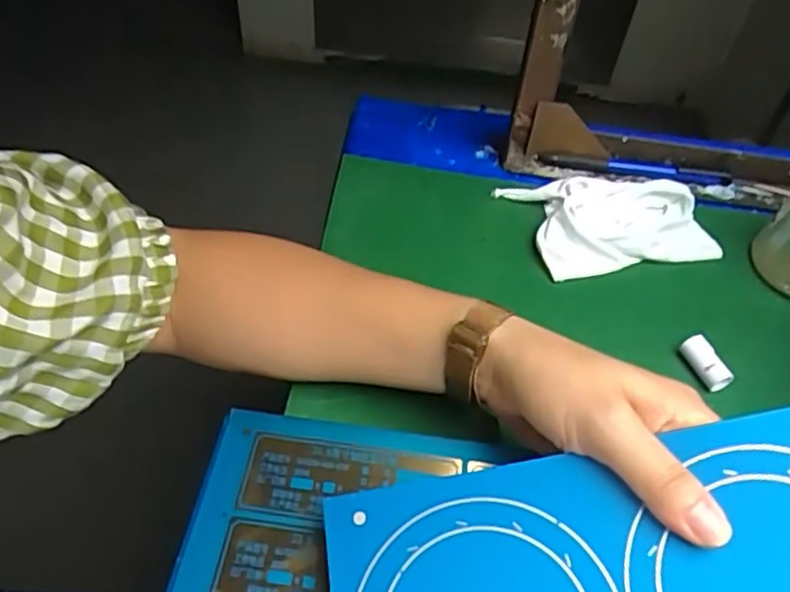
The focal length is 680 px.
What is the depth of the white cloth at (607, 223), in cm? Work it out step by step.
Opposite edges: (492, 192), (723, 254)
Actual size ≈ 15.8 cm
Size in pixels = √((723 − 492)² + (254 − 192)²) = 239 px
Depth = focal length × actual size ÷ size in pixels = 680 × 15.8 ÷ 239 = 45.0 cm
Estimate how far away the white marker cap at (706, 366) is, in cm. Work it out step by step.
Opposite edges: (687, 338), (725, 388)
Actual size ≈ 3.4 cm
Size in pixels = √((725 − 687)² + (388 − 338)²) = 63 px
Depth = focal length × actual size ÷ size in pixels = 680 × 3.4 ÷ 63 = 36.7 cm
